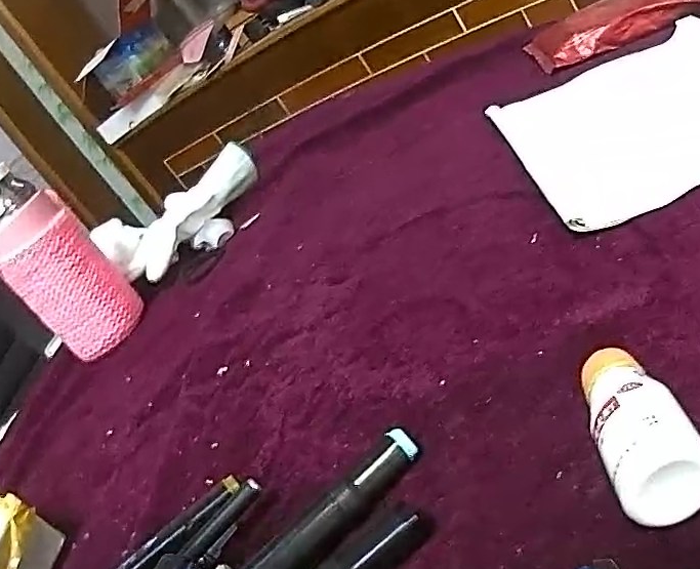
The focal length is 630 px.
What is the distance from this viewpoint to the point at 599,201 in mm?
279

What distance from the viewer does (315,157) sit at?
1.924 ft

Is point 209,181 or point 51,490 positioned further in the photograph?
point 209,181

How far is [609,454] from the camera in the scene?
155mm

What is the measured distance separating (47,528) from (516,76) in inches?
18.63

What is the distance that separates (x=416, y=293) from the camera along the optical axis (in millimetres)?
313

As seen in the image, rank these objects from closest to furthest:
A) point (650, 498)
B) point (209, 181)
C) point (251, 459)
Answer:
point (650, 498), point (251, 459), point (209, 181)

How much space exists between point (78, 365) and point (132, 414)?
171 millimetres

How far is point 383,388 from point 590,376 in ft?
0.33

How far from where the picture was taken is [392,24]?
111.4cm

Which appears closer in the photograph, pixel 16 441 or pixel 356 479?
pixel 356 479

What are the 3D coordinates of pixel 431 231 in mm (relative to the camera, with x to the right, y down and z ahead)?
(46, -31, 358)

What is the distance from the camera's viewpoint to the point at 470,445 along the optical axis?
21.4 centimetres

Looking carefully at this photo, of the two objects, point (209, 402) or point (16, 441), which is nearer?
point (209, 402)

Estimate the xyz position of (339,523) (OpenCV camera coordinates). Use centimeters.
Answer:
(-0.4, 8.2, 20.6)

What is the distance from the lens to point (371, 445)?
243 millimetres

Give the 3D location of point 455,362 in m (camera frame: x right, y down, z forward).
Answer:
(0.043, 0.031, 0.255)

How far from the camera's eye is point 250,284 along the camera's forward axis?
436 millimetres

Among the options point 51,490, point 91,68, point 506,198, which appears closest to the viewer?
point 506,198

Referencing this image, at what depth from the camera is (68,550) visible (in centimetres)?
31.1

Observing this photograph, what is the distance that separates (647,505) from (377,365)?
156 mm

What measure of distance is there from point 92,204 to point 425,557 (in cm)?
173.6

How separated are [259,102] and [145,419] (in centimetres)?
102.9
